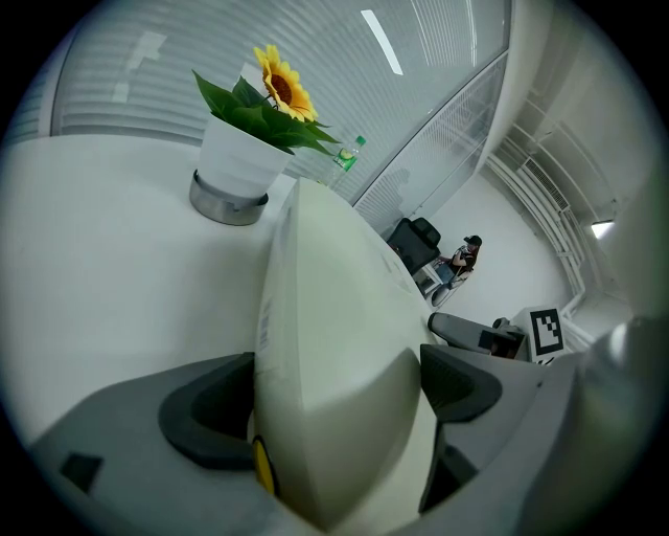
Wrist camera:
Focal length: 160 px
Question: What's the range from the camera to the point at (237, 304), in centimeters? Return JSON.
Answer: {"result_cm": 11.8}

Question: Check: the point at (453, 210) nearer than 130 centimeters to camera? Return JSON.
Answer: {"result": false}

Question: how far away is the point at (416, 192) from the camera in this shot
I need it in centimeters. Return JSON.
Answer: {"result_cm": 121.2}

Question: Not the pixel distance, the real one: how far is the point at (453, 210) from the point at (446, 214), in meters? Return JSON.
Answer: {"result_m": 0.125}

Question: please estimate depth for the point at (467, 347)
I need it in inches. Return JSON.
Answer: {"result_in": 5.0}

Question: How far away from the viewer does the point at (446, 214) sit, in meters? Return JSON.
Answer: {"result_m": 2.292}

